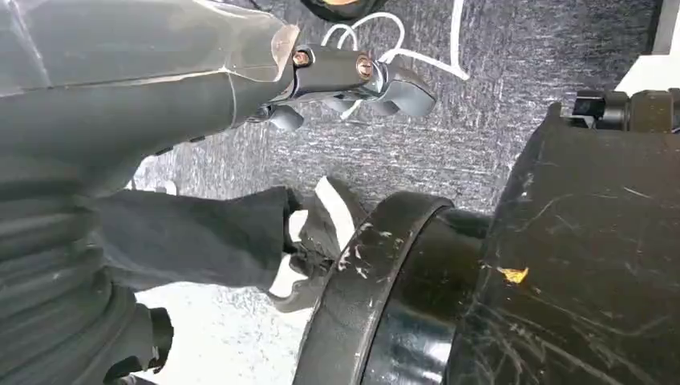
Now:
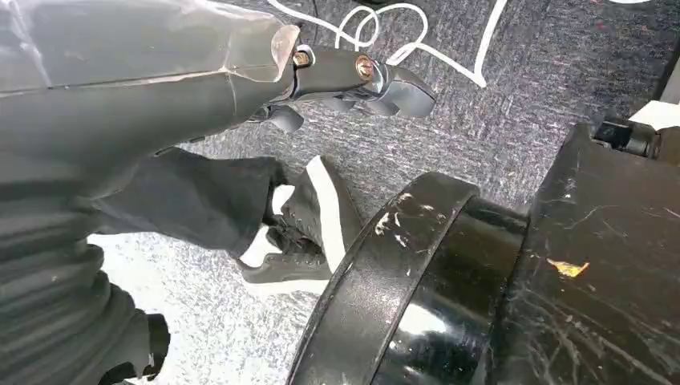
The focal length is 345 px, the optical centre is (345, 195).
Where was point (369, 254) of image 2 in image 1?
[334, 291]
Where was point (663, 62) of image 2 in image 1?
[647, 13]
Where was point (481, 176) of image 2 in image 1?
[488, 163]
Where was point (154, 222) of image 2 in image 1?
[180, 272]
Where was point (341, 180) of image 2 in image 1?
[351, 196]
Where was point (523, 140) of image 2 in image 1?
[522, 120]
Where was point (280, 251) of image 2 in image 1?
[305, 277]
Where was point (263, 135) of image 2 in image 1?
[269, 167]
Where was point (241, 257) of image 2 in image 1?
[270, 289]
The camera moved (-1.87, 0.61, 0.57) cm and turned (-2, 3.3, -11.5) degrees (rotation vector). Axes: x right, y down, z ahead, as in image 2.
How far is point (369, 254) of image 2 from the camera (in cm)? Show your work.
In image 1: (334, 291)
Lens distortion: small
Corrected for the turn = (334, 291) rotated by (2, -3.3, 11.5) degrees = (297, 273)
Disparity in x = 297 − 369 = -72 px
Pixels from centre = 297 − 345 = -48 px
Depth = (focal length × move right − pixels from centre × move ahead) / disparity = (345 × (-1.87) − (-48) × 0.57) / (-72) = (-645.15 − (-27.36)) / (-72) = -617.79 / (-72) = 8.6 cm
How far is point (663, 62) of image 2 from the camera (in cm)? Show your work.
In image 1: (647, 13)
Lens distortion: small
Corrected for the turn = (647, 13) rotated by (2, -3.3, 11.5) degrees = (648, 67)
Disparity in x = 648 − 663 = -15 px
Pixels from centre = 648 − 345 = 303 px
Depth = (focal length × move right − pixels from centre × move ahead) / disparity = (345 × (-1.87) − 303 × 0.57) / (-15) = (-645.15 − 172.71) / (-15) = -817.86 / (-15) = 54.5 cm
